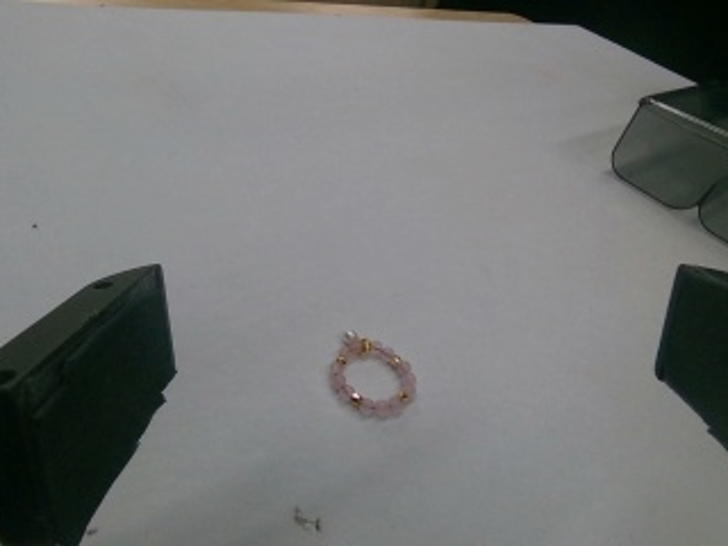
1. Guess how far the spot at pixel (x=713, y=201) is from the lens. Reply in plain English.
It's about 29.2 centimetres away.
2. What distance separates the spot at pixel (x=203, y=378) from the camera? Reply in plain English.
Somewhere near 14.4 centimetres.
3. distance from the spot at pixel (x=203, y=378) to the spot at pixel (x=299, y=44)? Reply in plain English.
Roughly 31.3 centimetres in a straight line.
